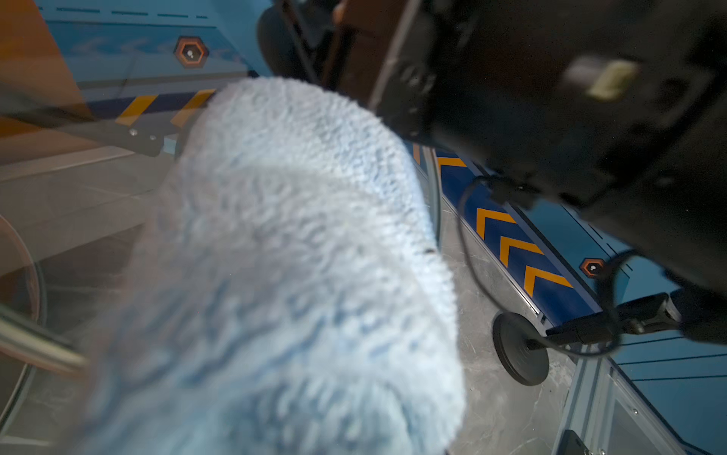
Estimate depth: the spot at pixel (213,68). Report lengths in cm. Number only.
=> 40.1
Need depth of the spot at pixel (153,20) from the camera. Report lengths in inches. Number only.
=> 12.3
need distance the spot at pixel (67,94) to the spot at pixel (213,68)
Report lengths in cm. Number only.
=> 17.7
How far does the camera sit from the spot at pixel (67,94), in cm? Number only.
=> 31.5
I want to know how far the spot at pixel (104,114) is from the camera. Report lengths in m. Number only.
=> 0.355
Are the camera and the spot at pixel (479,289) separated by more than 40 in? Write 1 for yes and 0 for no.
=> 0
